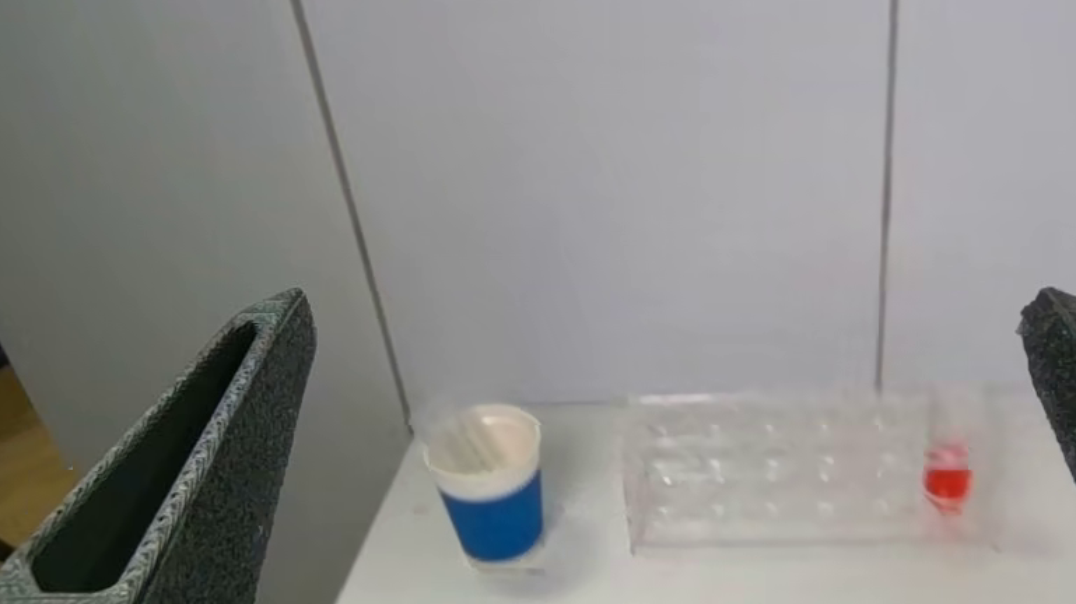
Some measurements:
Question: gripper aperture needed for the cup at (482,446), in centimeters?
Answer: About 6.7 centimeters across.

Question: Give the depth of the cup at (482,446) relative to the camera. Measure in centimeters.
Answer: Estimated at 62.1 centimeters.

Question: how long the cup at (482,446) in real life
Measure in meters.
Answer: Around 0.109 meters, longest side.

